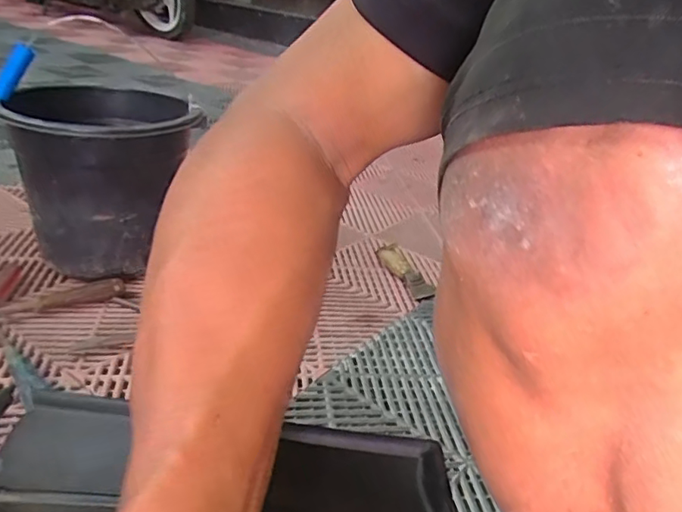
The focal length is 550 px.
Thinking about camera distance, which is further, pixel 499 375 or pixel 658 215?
pixel 499 375

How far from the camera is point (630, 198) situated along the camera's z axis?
0.114 m

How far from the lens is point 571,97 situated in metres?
0.120

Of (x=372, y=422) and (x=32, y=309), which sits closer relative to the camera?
(x=372, y=422)

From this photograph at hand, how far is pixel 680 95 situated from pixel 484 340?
8.7 cm

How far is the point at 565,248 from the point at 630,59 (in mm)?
42

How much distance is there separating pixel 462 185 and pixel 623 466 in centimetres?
11.2

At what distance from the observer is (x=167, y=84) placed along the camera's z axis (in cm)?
261.0

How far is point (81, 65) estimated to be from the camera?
2.498 metres

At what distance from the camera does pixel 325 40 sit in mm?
247

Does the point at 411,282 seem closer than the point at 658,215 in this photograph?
No

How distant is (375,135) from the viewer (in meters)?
0.243

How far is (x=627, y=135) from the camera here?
0.372ft

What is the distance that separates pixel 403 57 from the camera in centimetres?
21.3

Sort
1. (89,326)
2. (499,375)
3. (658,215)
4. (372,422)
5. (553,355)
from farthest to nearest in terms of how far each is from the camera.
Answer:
(89,326) → (372,422) → (499,375) → (553,355) → (658,215)

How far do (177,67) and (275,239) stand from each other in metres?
2.777

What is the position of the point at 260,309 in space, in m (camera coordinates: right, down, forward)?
(-0.030, 0.020, 0.210)

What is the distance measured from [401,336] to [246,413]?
24.11 inches

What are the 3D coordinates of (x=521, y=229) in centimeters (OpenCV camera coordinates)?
(4.4, -0.7, 13.3)

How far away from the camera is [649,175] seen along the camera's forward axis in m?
0.111

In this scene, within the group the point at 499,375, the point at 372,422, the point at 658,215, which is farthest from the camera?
the point at 372,422

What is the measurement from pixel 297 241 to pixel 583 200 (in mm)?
132

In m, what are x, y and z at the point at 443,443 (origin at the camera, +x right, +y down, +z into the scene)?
(0.117, 0.212, 0.616)
